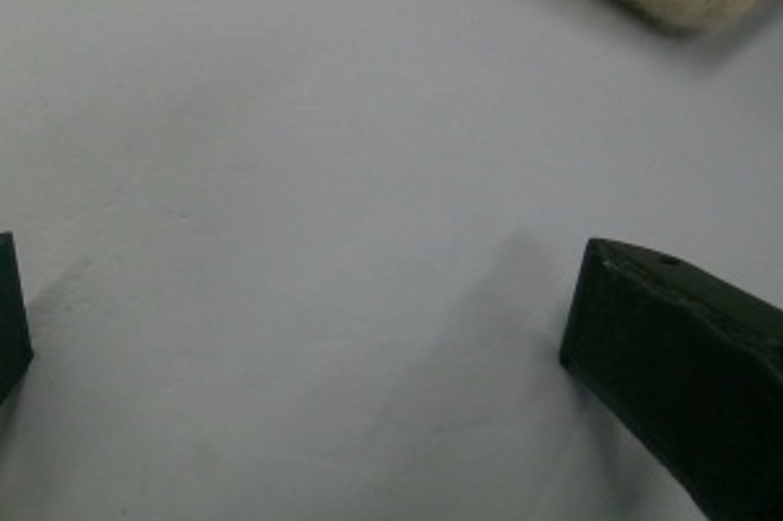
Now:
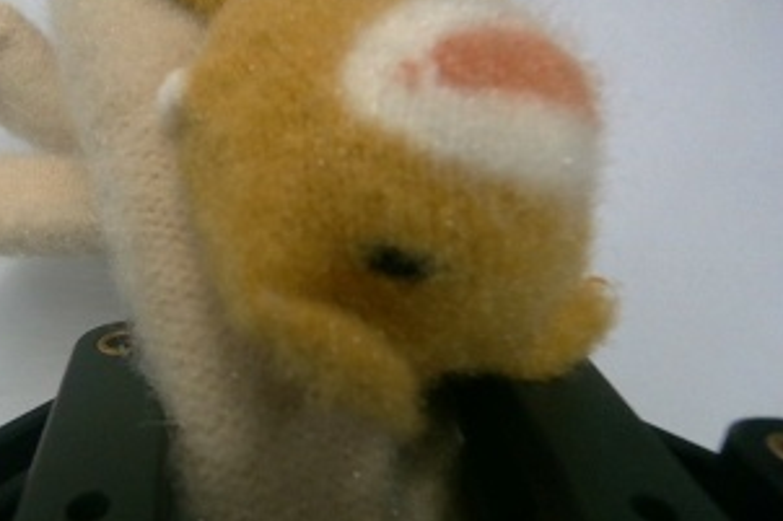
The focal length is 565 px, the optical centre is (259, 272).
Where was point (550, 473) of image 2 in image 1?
on the gripper
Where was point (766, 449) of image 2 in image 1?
on the gripper
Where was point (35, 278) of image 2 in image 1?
out of view
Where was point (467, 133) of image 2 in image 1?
out of view
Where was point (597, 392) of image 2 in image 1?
on the gripper
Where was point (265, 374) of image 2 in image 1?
out of view
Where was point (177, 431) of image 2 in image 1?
out of view
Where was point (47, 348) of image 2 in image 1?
out of view
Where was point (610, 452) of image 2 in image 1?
on the gripper
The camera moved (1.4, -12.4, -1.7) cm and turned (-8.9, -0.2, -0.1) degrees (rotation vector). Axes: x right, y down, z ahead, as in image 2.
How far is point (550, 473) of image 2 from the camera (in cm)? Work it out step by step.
In image 1: it moves with the camera, so can't triangulate
Depth ≈ 6.2 cm
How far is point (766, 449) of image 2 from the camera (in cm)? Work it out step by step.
In image 1: it moves with the camera, so can't triangulate
Depth ≈ 6.6 cm
